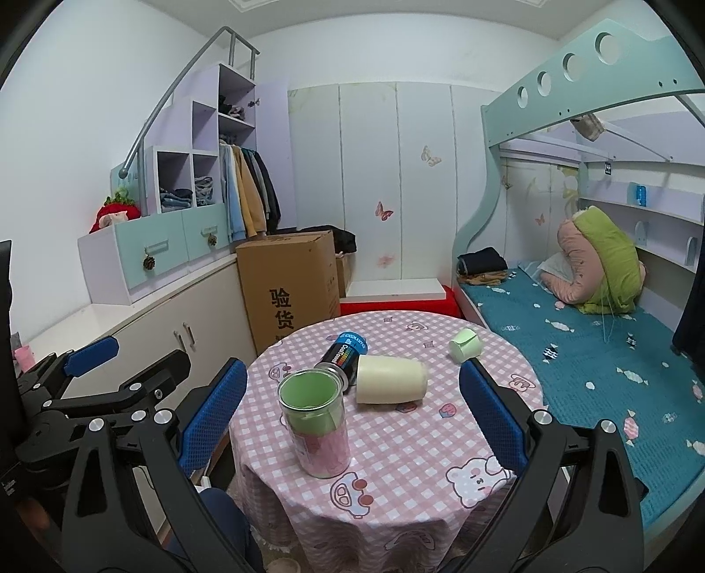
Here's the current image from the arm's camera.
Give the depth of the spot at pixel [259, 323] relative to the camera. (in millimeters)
About 1401 mm
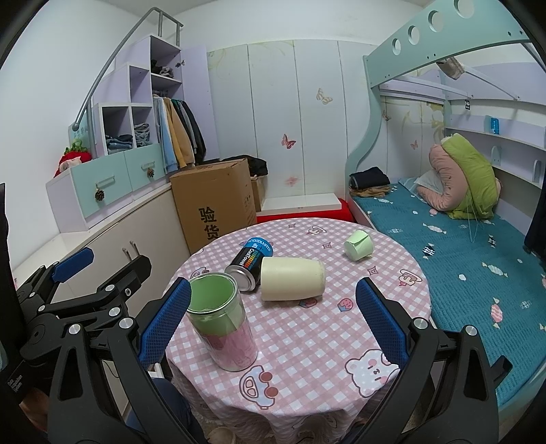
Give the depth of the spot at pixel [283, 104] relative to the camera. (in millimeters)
About 1594 mm
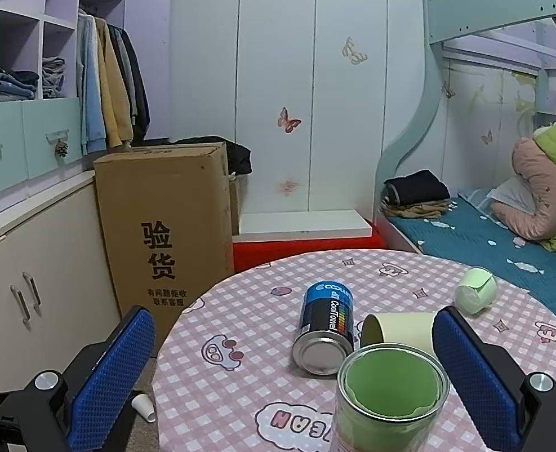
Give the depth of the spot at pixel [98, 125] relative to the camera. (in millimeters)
About 1157 mm
